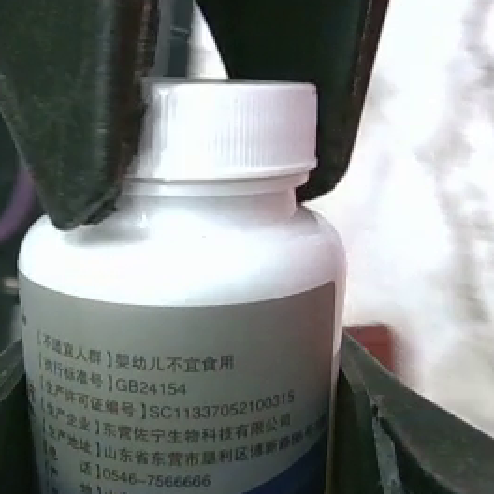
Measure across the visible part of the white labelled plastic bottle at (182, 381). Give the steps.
True size ≈ 4.5 cm
Edges: (27, 381), (335, 381)
Apparent size = 335 - 27 = 308 px
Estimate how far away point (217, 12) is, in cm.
12.4
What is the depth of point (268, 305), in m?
0.095
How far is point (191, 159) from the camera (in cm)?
9.1
